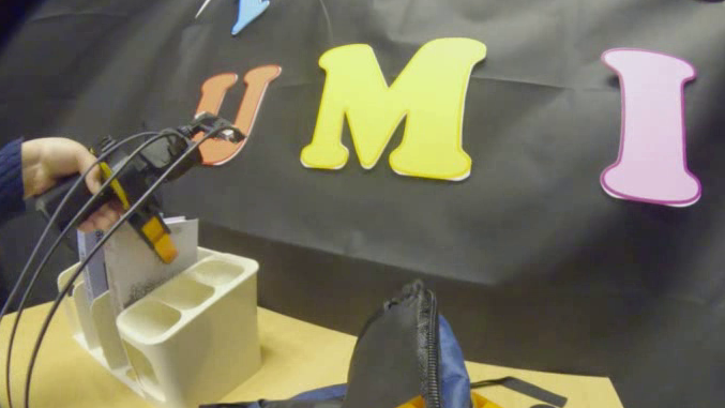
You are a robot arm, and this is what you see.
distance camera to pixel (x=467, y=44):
58 centimeters
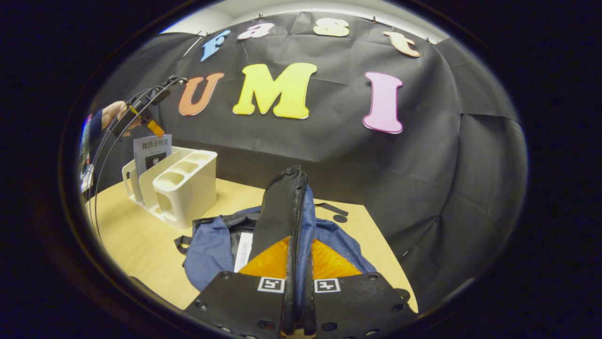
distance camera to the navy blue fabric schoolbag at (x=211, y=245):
28 centimeters
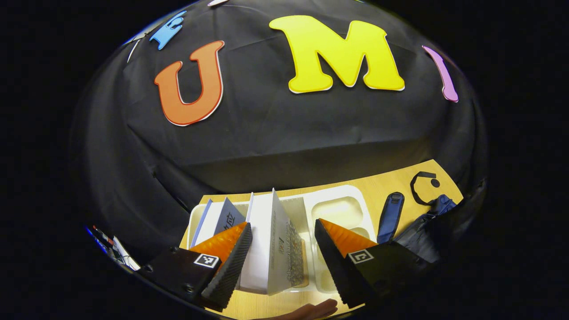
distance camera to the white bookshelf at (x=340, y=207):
22 centimeters
